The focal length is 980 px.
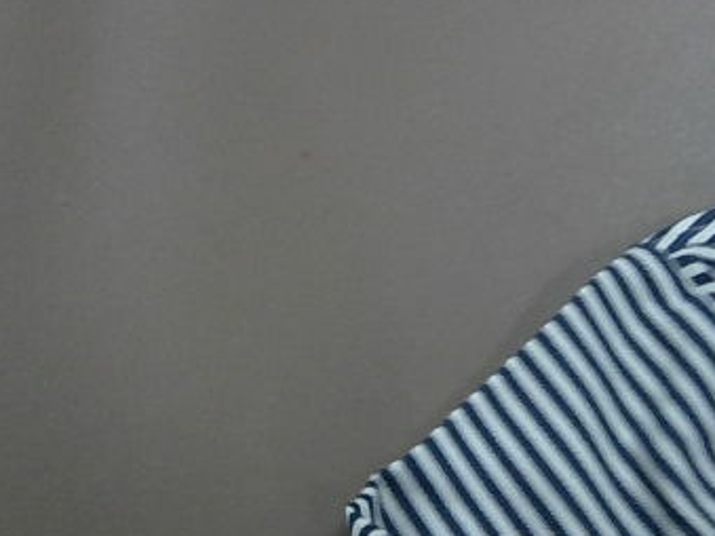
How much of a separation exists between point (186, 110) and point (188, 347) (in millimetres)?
71

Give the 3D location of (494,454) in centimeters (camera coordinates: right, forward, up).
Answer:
(3.2, 22.5, -4.3)

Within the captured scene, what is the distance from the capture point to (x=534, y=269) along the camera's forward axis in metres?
0.254

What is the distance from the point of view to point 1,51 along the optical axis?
0.288 meters

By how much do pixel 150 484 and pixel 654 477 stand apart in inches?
4.55

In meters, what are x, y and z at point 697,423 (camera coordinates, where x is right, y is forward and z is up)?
(0.079, 0.224, -0.036)

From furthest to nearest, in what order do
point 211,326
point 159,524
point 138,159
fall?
point 138,159 > point 211,326 > point 159,524

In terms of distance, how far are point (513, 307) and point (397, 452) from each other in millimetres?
48

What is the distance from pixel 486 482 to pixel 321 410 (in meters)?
0.044

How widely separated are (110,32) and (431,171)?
0.103m

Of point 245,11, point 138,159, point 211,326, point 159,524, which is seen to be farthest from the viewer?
point 245,11

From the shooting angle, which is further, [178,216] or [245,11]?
[245,11]

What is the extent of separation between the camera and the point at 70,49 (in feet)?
0.946

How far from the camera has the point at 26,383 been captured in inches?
9.56

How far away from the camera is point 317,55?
287 mm

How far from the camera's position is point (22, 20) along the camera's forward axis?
0.294 meters

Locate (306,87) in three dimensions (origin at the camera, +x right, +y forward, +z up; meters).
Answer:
(-0.014, 0.282, 0.051)

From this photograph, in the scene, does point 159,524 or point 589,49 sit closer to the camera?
point 159,524

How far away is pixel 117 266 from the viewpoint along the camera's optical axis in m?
0.257

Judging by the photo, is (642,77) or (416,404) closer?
(416,404)

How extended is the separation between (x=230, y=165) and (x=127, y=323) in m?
0.052

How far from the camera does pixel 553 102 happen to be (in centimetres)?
27.8

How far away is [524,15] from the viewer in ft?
0.960
